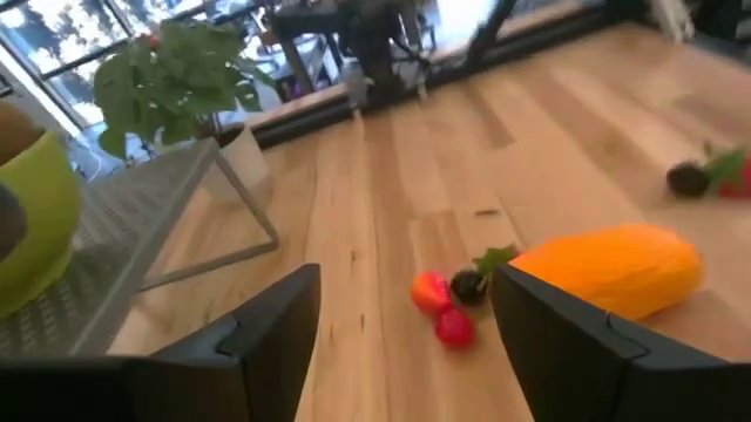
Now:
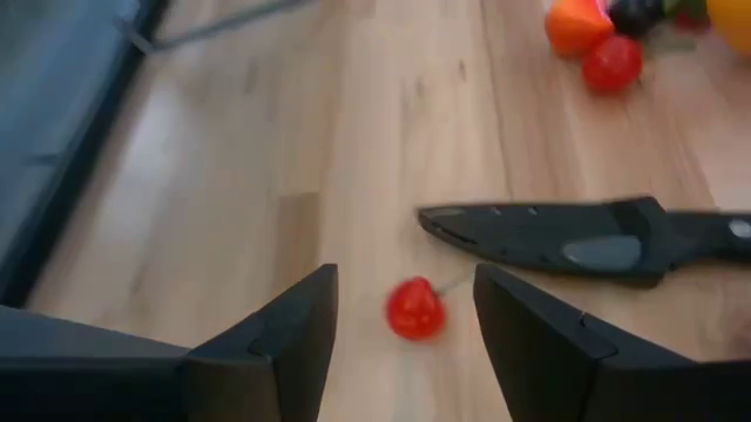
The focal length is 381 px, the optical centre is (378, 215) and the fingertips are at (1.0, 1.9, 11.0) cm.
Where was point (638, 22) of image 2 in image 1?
[467, 297]
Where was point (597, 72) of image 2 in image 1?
[444, 334]
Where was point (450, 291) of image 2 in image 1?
out of view
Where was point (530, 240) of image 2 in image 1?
out of view
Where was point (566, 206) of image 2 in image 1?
out of view
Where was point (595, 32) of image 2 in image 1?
[440, 304]
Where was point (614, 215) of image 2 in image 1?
out of view
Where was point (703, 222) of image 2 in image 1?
out of view
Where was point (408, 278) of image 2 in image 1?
out of view
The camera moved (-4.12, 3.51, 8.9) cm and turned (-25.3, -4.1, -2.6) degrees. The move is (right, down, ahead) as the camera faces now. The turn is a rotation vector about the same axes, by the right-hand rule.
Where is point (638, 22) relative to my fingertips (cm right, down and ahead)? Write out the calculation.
Same point in image 1: (467, 297)
Lens distortion: small
With the camera's turn undone = (467, 297) rotated by (25.3, 4.1, 2.6) degrees = (497, 131)
Parallax in x = 497 - 638 = -141 px
Pixels from centre = 497 - 378 = 119 px
Depth = (focal length × move right - pixels from centre × move ahead) / parallax = (381 × (-4.12) - 119 × 8.9) / (-141) = (-1569.72 - 1059.1) / (-141) = -2628.82 / (-141) = 18.6 cm
Right of the camera ≈ 12.9 cm
Down from the camera ≈ -9.5 cm
Offset = (right, down, depth) - fingertips = (12.9, -9.5, 18.6) - (1.0, 1.9, 11.0) = (11.9, -11.4, 7.6) cm
Would the fingertips close on that exact spot? no
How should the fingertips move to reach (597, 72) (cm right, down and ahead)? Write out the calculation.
Same point in image 1: (444, 334)
Lens distortion: small
With the camera's turn undone = (444, 334) rotated by (25.3, 4.1, 2.6) degrees = (468, 166)
Parallax in x = 468 - 597 = -129 px
Pixels from centre = 468 - 378 = 90 px
Depth = (focal length × move right - pixels from centre × move ahead) / parallax = (381 × (-4.12) - 90 × 8.9) / (-129) = (-1569.72 - 801) / (-129) = -2370.72 / (-129) = 18.4 cm
Right of the camera ≈ 10.7 cm
Down from the camera ≈ -7.0 cm
Offset = (right, down, depth) - fingertips = (10.7, -7.0, 18.4) - (1.0, 1.9, 11.0) = (9.7, -8.9, 7.4) cm
Would the fingertips close on that exact spot? no
